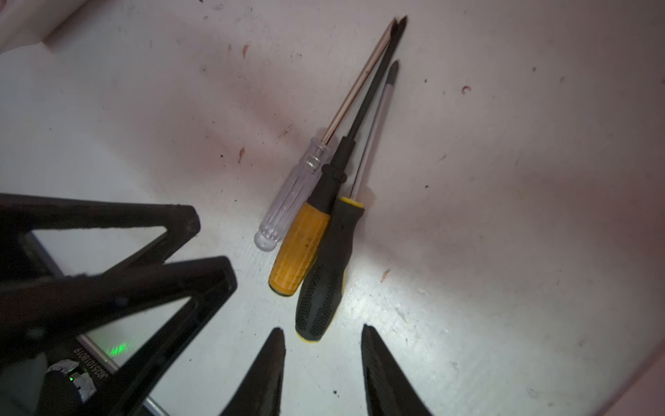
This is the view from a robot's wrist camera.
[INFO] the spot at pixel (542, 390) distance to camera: 0.125 meters
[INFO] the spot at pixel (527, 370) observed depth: 0.126 meters
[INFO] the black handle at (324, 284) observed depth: 0.132 meters
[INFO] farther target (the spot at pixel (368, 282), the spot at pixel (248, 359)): the spot at pixel (248, 359)
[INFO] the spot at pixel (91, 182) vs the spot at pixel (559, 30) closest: the spot at pixel (559, 30)
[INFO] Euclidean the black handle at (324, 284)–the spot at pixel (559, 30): 0.163 meters
